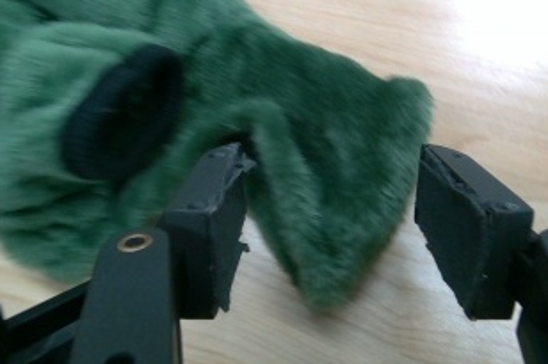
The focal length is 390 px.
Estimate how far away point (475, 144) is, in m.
0.15
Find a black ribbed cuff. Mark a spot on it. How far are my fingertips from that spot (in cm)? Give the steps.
Where the fingertips would meet: pixel (330, 174), depth ≈ 11.2 cm
Black ribbed cuff: pixel (125, 112), depth ≈ 13.6 cm
Forward = object depth − fingertip depth = 13.6 − 11.2 = 2.4 cm
Right of the fingertips ≈ -7.0 cm
Down from the fingertips ≈ -2.1 cm
Distance = √(forward² + right² + down²) = √(2.4² + (-7.0)² + (-2.1)²) = 7.7 cm
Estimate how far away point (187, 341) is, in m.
0.12
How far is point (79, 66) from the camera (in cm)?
12.5
